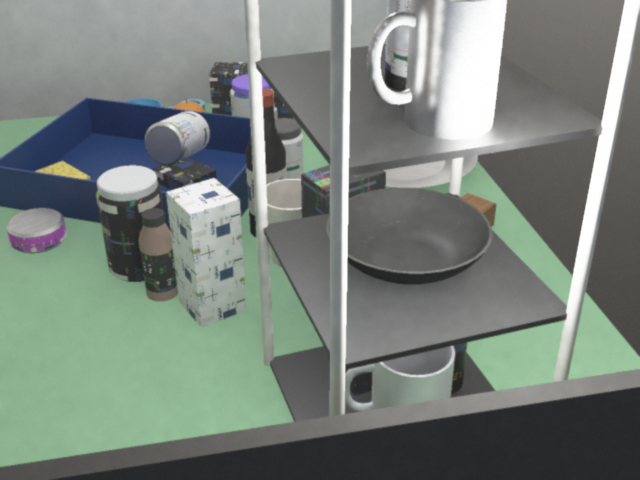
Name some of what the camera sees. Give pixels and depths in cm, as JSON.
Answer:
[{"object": "can", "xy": [177, 138], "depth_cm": 137.7}, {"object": "bottle", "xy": [157, 256], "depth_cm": 111.3}]

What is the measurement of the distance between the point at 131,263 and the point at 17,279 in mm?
176

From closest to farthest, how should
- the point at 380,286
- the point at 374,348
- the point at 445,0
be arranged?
1. the point at 445,0
2. the point at 374,348
3. the point at 380,286

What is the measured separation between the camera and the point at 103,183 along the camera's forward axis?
113.4cm

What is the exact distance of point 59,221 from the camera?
4.168 feet

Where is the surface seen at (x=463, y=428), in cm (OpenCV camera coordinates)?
(11.3, 14.9, 65.7)

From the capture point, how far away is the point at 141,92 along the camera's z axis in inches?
73.47

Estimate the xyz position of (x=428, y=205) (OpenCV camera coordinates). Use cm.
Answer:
(12.0, -3.8, 91.7)

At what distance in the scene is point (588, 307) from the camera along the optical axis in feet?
3.729

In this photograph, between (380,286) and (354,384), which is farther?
(354,384)

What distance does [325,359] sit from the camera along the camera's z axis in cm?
103.6

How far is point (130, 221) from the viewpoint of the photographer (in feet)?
3.718

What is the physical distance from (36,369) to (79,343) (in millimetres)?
65

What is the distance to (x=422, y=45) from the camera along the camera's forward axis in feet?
2.114

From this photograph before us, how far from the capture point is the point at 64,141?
1.529m

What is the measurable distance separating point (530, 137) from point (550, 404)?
0.706 feet

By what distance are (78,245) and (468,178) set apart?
66.8cm

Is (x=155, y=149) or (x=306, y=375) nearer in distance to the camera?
(x=306, y=375)
